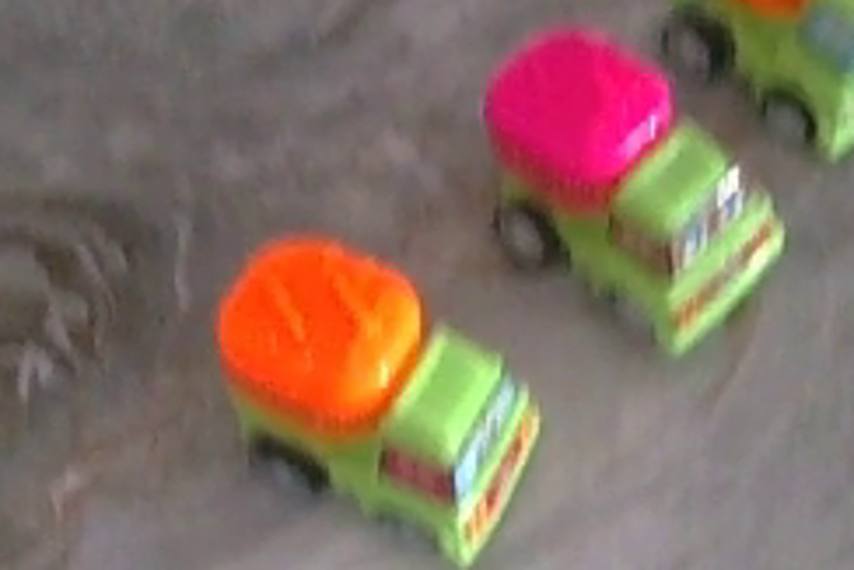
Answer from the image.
Which of the orange-topped car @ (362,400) or the orange-topped green truck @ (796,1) has the larger y coordinate if y increases upward in the image?
A: the orange-topped car
B: the orange-topped green truck
B: the orange-topped green truck
If the arm must stay on the far side of the orange-topped car from the orange-topped green truck, which side of the orange-topped car should it be on, left or right?
A: right
B: left
B: left
In this photo, which edge of the orange-topped car faces toward the orange-topped green truck: left or right?
A: right
B: left
A: right
With pixel rows counted downward from the top edge, which has the smaller row number, the orange-topped car or the orange-topped green truck?
A: the orange-topped green truck
B: the orange-topped car
A: the orange-topped green truck
